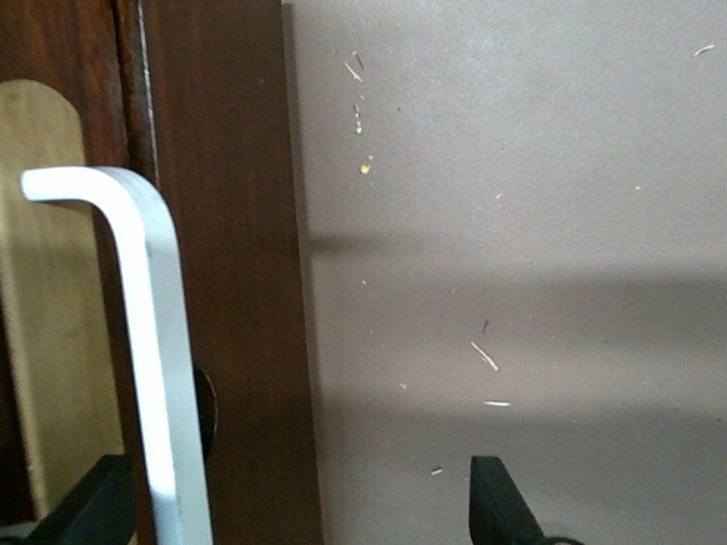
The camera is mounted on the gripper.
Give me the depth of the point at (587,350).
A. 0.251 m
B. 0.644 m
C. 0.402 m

A.

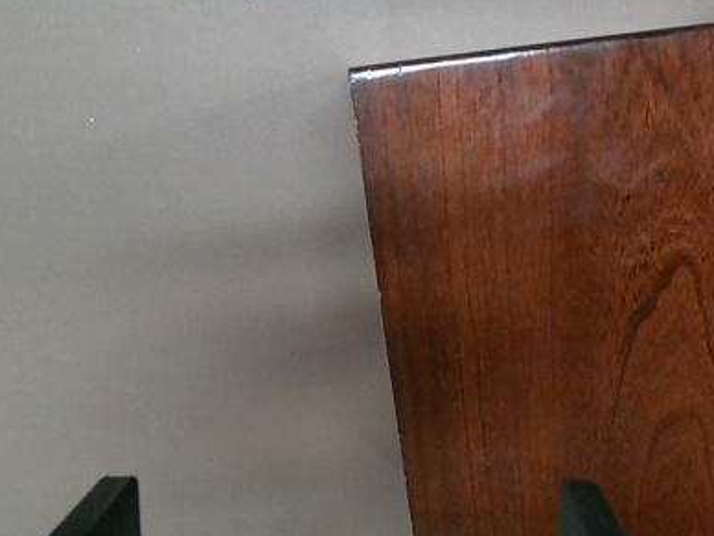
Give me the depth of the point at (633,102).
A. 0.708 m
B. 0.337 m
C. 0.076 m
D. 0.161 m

B.

